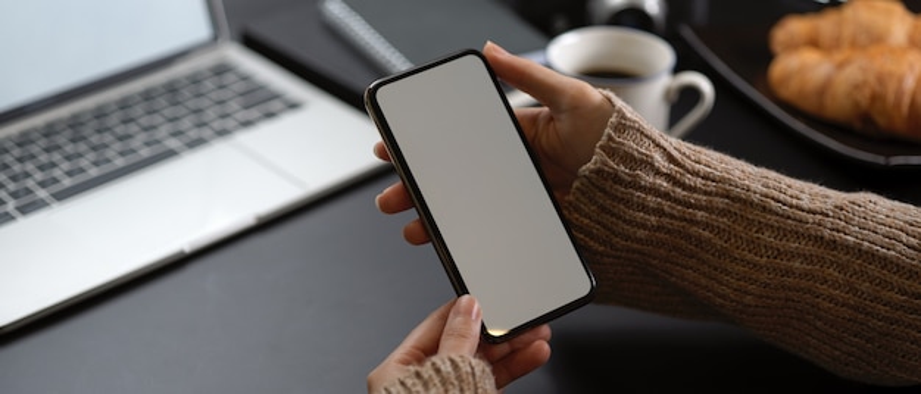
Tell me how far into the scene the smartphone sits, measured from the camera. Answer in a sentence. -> The camera is 73.3 cm from the smartphone.
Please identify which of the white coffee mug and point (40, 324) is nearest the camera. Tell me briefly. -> Should be point (40, 324).
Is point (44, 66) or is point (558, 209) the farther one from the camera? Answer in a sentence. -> It would be point (44, 66).
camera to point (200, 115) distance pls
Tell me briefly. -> 91.4 cm.
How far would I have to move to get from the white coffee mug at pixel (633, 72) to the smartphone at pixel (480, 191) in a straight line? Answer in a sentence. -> I get 19.7 cm.
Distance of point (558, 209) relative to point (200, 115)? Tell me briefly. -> Estimated: 28.3 cm.
